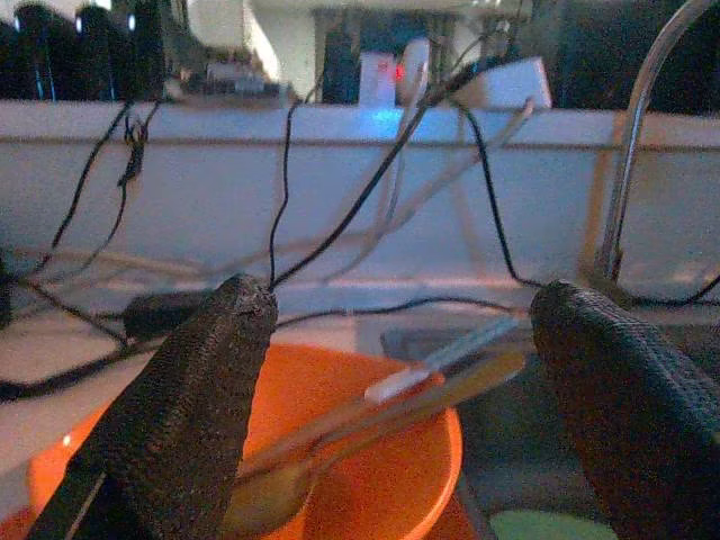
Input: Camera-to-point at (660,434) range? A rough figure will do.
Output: Close to 6 cm.
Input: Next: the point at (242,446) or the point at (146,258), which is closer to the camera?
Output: The point at (242,446), by the look of it.
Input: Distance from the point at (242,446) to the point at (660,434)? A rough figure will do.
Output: Best guess: 7 cm.
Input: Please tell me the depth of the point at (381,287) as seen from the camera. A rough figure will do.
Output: 54 cm.
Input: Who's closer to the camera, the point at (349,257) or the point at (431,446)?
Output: The point at (431,446) is closer to the camera.
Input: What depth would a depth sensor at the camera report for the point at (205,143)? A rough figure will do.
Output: The camera is 48 cm from the point at (205,143).
